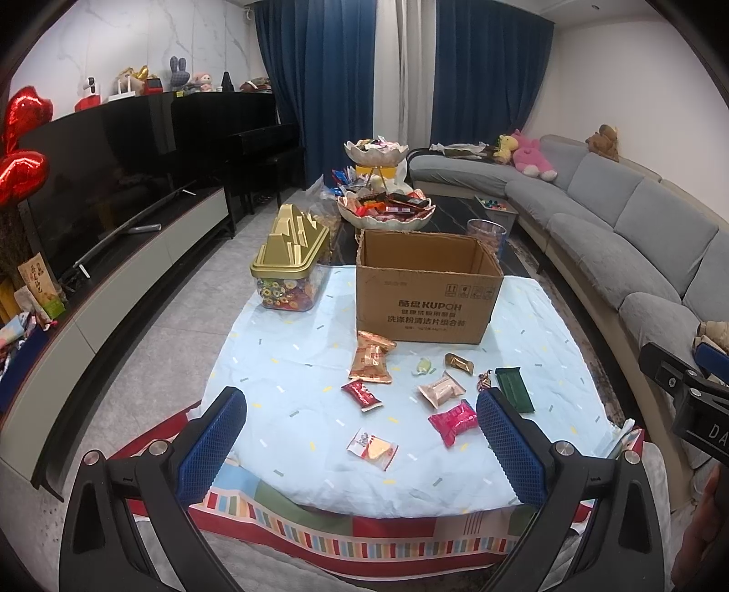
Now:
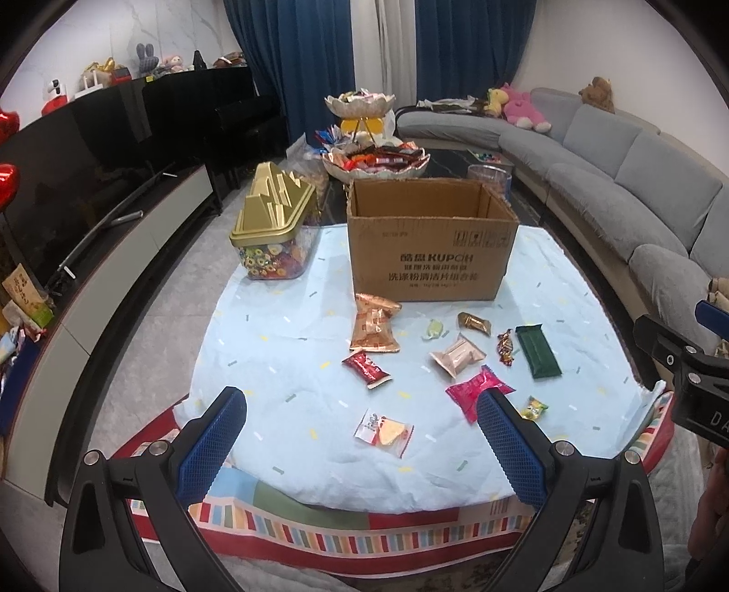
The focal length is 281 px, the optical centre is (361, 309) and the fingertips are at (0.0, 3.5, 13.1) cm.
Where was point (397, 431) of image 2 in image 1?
[383, 448]
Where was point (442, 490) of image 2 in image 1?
[419, 501]
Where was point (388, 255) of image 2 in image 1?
[388, 300]
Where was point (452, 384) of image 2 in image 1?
[434, 413]
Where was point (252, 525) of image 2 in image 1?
[253, 515]
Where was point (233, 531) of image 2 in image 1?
[236, 518]
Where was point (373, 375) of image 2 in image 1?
[367, 401]
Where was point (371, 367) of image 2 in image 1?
[366, 394]
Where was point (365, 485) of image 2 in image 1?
[353, 491]
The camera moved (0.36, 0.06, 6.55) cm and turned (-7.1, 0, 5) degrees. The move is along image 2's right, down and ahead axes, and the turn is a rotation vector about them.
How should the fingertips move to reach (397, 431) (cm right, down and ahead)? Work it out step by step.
Match in image 1: (383, 448)
Lens distortion: too large to triangulate
Depth by eye: about 29.8 cm
Right of the camera: about 4.1 cm
Down from the camera: about 14.0 cm
Offset = (right, down, depth) - fingertips = (4.1, 14.0, 29.8) - (0.0, 3.5, 13.1) = (4.1, 10.5, 16.7) cm
If I closed now, would that point be between the fingertips? no
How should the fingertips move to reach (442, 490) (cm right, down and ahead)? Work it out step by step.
Match in image 1: (419, 501)
Lens distortion: too large to triangulate
Depth by eye: about 24.7 cm
Right of the camera: about 8.7 cm
Down from the camera: about 19.4 cm
Offset = (right, down, depth) - fingertips = (8.7, 19.4, 24.7) - (0.0, 3.5, 13.1) = (8.7, 15.9, 11.6) cm
If I closed now, would that point be between the fingertips? no
